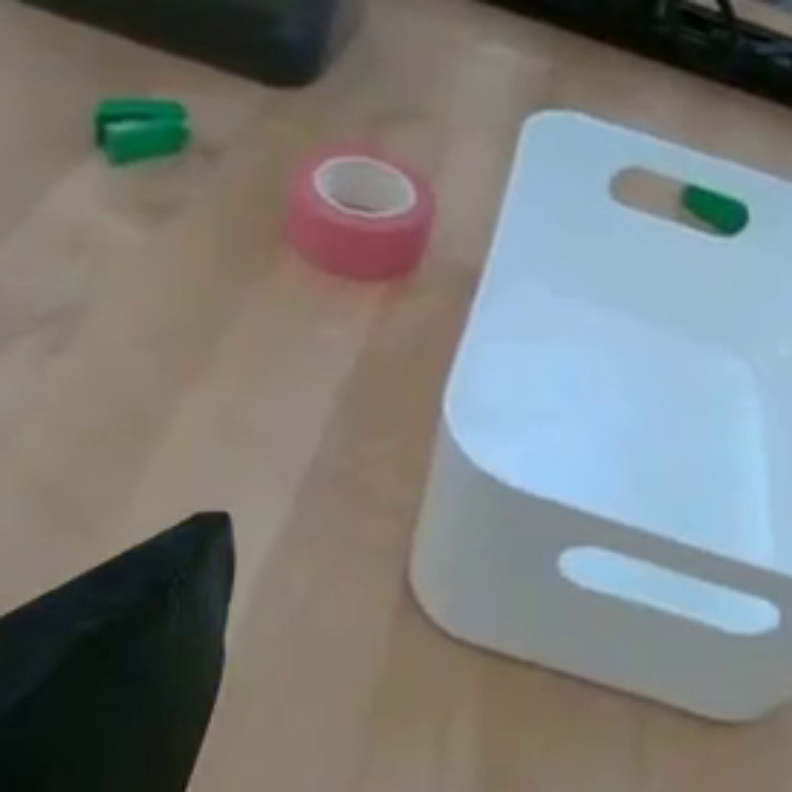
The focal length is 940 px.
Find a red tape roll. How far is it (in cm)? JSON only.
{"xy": [359, 224], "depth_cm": 37.5}
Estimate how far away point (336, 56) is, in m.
0.51
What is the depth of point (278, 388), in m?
0.33
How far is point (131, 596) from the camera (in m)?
0.08
